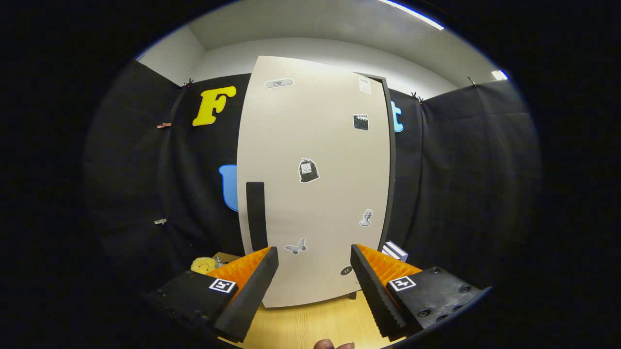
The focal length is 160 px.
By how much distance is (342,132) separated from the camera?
295 millimetres

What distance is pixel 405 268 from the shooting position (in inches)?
3.44

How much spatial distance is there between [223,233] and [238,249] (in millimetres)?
139

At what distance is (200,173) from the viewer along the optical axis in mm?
732

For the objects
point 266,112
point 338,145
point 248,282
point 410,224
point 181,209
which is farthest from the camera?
point 410,224

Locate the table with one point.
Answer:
(310, 322)

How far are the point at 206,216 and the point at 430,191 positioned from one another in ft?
4.365

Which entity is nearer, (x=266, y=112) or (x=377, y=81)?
(x=266, y=112)

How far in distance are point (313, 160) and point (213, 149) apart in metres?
0.736

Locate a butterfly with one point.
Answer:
(295, 248)

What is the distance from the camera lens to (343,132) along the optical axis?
0.970 ft

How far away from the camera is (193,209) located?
72.0 cm

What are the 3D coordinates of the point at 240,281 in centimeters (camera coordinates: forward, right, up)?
(8.2, -5.3, -8.2)

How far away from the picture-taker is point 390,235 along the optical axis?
34.12 inches

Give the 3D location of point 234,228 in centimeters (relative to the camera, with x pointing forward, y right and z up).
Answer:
(76.7, -44.5, -30.4)

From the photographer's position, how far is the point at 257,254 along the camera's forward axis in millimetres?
127

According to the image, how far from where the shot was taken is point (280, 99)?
24.5cm

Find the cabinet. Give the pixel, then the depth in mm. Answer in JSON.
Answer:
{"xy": [391, 164], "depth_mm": 346}

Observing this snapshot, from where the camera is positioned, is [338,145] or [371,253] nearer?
[371,253]

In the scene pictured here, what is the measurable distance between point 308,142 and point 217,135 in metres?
0.736
